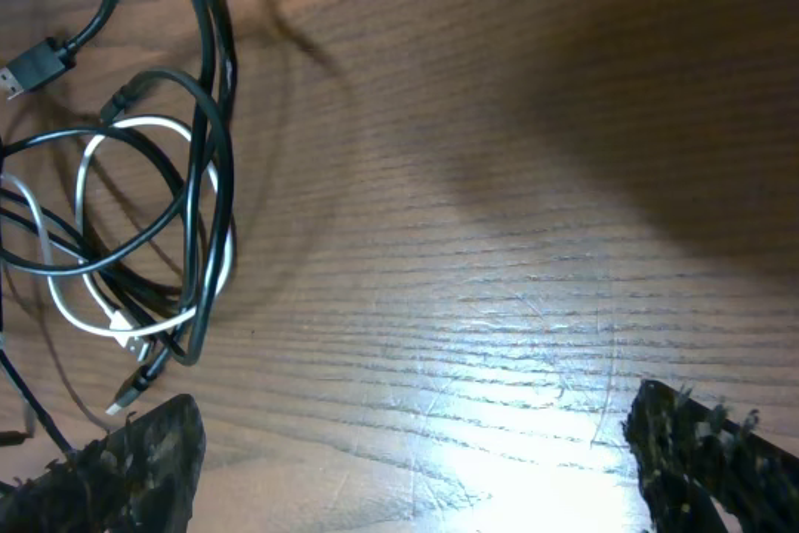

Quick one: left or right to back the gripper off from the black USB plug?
right
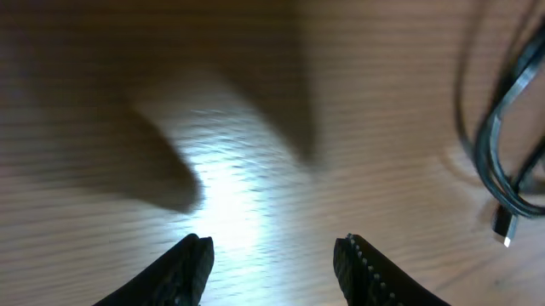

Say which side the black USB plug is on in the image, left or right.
right
